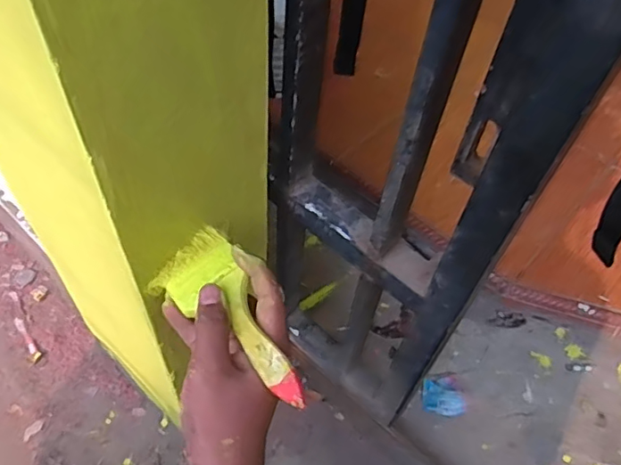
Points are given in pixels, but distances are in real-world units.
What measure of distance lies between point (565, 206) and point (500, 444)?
46.3 centimetres

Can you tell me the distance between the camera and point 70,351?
2.858ft

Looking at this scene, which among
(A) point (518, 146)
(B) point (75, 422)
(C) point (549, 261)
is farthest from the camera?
(C) point (549, 261)

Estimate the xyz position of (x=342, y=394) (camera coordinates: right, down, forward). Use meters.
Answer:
(0.049, 0.249, 0.832)

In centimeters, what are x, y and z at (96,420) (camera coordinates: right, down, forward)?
(-32.0, 28.2, 80.9)

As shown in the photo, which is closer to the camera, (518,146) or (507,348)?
(518,146)

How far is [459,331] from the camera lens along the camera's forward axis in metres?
0.930

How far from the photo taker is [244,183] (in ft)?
1.467

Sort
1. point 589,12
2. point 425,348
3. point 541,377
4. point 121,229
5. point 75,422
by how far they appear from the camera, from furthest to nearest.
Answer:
point 541,377, point 75,422, point 425,348, point 121,229, point 589,12

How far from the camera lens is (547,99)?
0.288m

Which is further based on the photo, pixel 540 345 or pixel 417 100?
pixel 540 345

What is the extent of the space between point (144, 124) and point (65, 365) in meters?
0.672

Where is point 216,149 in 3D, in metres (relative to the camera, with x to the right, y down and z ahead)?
(-0.068, -0.060, 0.391)

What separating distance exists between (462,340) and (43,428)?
0.675 m

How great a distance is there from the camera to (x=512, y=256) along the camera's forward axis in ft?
3.342

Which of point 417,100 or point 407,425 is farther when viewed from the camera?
point 407,425

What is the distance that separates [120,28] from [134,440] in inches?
27.27

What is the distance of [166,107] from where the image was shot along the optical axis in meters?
0.323

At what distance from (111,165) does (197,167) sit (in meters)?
0.080

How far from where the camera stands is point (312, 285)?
3.099 feet

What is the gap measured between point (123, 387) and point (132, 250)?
0.532 meters

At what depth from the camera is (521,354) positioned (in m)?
0.926

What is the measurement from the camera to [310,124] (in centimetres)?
47.8
